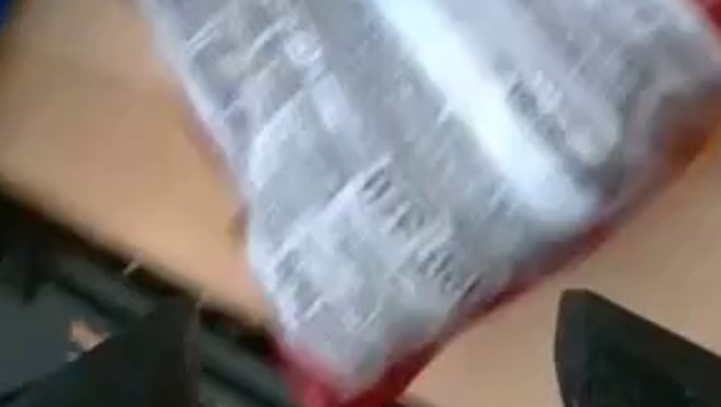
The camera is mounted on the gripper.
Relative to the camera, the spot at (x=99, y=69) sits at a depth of 22.5cm.
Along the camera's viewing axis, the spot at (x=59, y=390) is 7.2cm out.
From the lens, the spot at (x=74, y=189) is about 23.6cm away.
